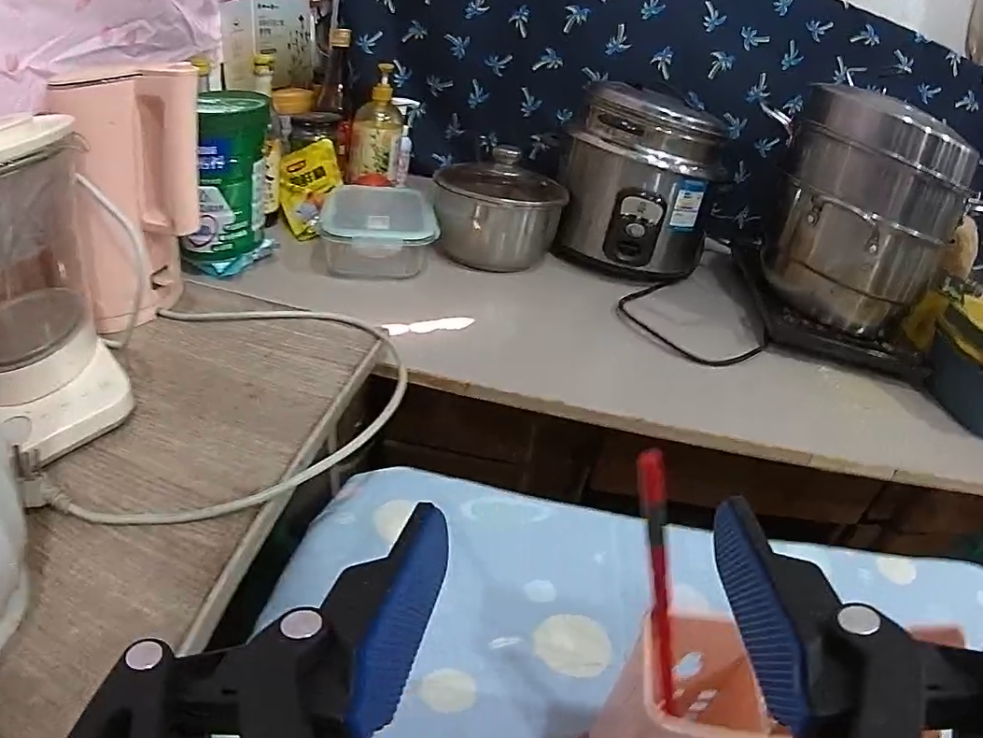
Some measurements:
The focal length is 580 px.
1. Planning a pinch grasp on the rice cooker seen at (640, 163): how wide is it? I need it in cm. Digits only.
22.1
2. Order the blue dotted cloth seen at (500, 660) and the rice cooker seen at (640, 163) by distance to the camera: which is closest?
blue dotted cloth
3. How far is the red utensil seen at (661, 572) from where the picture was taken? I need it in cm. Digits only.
22.0
